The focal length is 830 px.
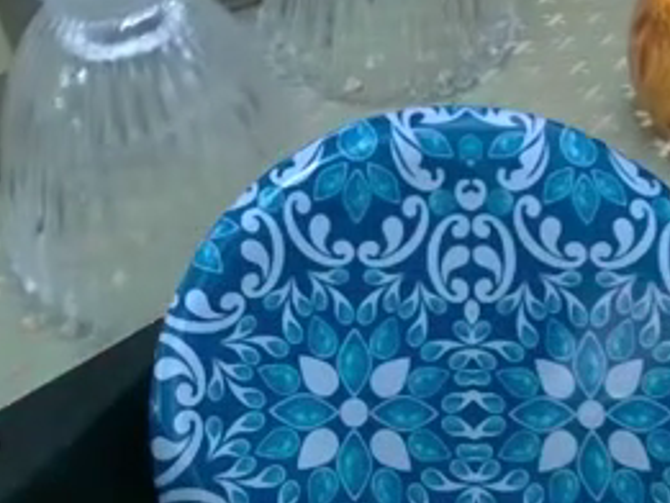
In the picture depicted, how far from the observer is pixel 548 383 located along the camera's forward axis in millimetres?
82

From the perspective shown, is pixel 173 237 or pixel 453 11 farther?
pixel 453 11

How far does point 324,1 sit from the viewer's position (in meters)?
0.200

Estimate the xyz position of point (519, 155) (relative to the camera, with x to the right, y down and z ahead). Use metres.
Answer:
(0.019, -0.010, 0.083)

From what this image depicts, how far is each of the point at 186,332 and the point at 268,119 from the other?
84 mm

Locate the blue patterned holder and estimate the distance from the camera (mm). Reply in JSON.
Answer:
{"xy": [468, 386], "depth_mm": 82}

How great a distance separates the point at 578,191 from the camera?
8.3 cm

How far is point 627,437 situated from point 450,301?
22 mm

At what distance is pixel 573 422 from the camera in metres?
0.082

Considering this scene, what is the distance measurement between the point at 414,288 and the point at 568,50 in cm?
15.8

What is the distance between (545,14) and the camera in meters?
0.232

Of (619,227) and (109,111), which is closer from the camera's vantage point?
(619,227)

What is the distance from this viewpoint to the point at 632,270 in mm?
82

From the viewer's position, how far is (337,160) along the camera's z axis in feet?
0.274

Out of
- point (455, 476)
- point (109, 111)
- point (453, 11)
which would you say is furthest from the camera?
point (453, 11)

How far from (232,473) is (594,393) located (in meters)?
0.036

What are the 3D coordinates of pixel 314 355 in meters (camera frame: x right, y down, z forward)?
(-0.002, 0.010, 0.083)

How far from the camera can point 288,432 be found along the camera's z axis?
82 millimetres
